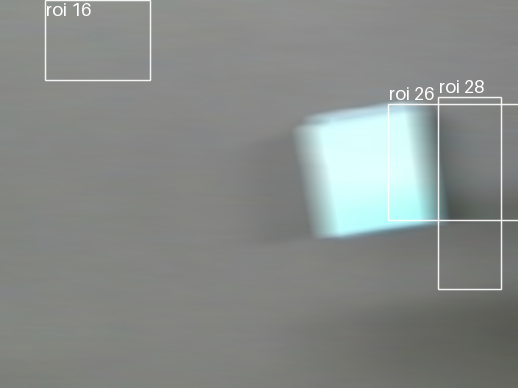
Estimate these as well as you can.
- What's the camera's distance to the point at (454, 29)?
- 39.5 cm
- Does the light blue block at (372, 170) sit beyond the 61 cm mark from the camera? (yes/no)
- no
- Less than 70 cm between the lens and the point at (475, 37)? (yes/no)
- yes
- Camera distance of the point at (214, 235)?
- 44.5 cm
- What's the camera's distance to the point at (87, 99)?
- 44.3 cm
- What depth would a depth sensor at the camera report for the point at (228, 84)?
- 42.6 cm
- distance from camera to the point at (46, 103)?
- 44.8 cm
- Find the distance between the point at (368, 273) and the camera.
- 43.2 cm
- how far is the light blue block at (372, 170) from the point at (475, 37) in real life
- 10.8 cm
